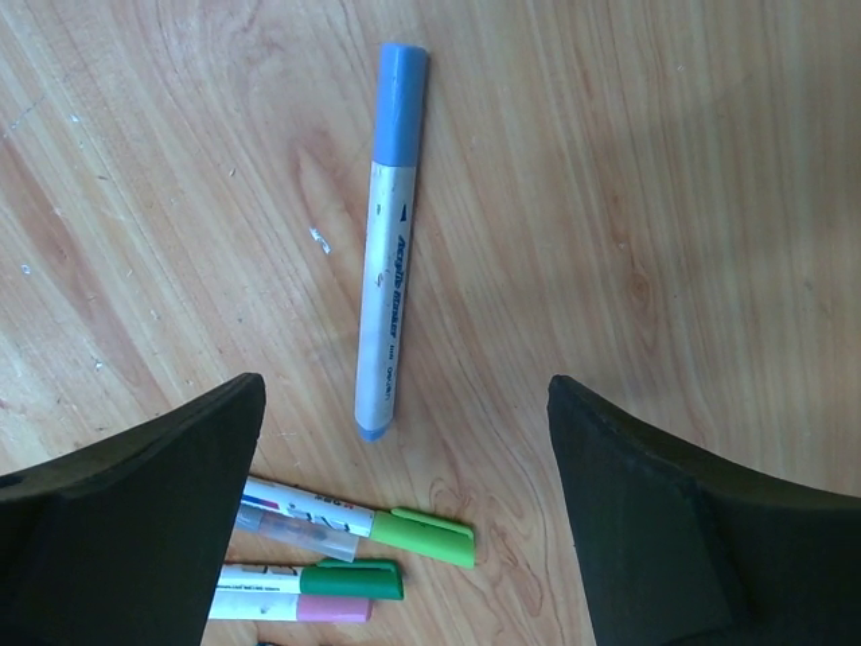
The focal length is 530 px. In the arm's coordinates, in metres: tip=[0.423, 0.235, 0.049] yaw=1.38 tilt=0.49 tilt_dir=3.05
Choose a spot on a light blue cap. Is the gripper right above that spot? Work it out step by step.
Light blue cap: pixel (400, 84)
Where the gripper would land: (411, 345)
Offset right in the picture ≈ -0.001 m
Offset up in the picture ≈ 0.080 m
Picture right, in the arm's axes = (cos(yaw), sin(yaw)) = (cos(1.38), sin(1.38)) = (0.190, 0.982)
Picture up, in the arm's axes = (-sin(yaw), cos(yaw)) = (-0.982, 0.190)
Move = offset right * picture right + offset up * picture up = -0.001 * (0.190, 0.982) + 0.080 * (-0.982, 0.190) = (-0.079, 0.014) m
Target = tip + move = (0.423, 0.235) + (-0.079, 0.014) = (0.344, 0.249) m
Distance to move = sqrt((-0.079)^2 + 0.014^2) = 0.080 m
Lined up (within 0.02 m)? 0.080 >= 0.02, so no
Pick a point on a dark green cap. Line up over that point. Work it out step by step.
Dark green cap: pixel (351, 583)
Where the gripper would land: (411, 345)
Offset right in the picture ≈ -0.024 m
Offset up in the picture ≈ -0.102 m
Picture right, in the arm's axes = (cos(yaw), sin(yaw)) = (cos(1.38), sin(1.38)) = (0.190, 0.982)
Picture up, in the arm's axes = (-sin(yaw), cos(yaw)) = (-0.982, 0.190)
Move = offset right * picture right + offset up * picture up = -0.024 * (0.190, 0.982) + (-0.102) * (-0.982, 0.190) = (0.096, -0.043) m
Target = tip + move = (0.423, 0.235) + (0.096, -0.043) = (0.519, 0.192) m
Distance to move = sqrt(0.096^2 + (-0.043)^2) = 0.105 m
Lined up before the move (within 0.02 m)? 0.105 >= 0.02, so no
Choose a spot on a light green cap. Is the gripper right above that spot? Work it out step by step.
Light green cap: pixel (421, 534)
Where the gripper would land: (411, 345)
Offset right in the picture ≈ 0.004 m
Offset up in the picture ≈ -0.076 m
Picture right, in the arm's axes = (cos(yaw), sin(yaw)) = (cos(1.38), sin(1.38)) = (0.190, 0.982)
Picture up, in the arm's axes = (-sin(yaw), cos(yaw)) = (-0.982, 0.190)
Move = offset right * picture right + offset up * picture up = 0.004 * (0.190, 0.982) + (-0.076) * (-0.982, 0.190) = (0.075, -0.011) m
Target = tip + move = (0.423, 0.235) + (0.075, -0.011) = (0.498, 0.224) m
Distance to move = sqrt(0.075^2 + (-0.011)^2) = 0.076 m
Lined up (within 0.02 m)? 0.076 >= 0.02, so no
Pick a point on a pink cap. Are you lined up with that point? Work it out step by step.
Pink cap: pixel (331, 610)
Where the gripper would land: (411, 345)
Offset right in the picture ≈ -0.033 m
Offset up in the picture ≈ -0.118 m
Picture right, in the arm's axes = (cos(yaw), sin(yaw)) = (cos(1.38), sin(1.38)) = (0.190, 0.982)
Picture up, in the arm's axes = (-sin(yaw), cos(yaw)) = (-0.982, 0.190)
Move = offset right * picture right + offset up * picture up = -0.033 * (0.190, 0.982) + (-0.118) * (-0.982, 0.190) = (0.110, -0.055) m
Target = tip + move = (0.423, 0.235) + (0.110, -0.055) = (0.533, 0.180) m
Distance to move = sqrt(0.110^2 + (-0.055)^2) = 0.123 m
Lined up (within 0.02 m)? 0.123 >= 0.02, so no
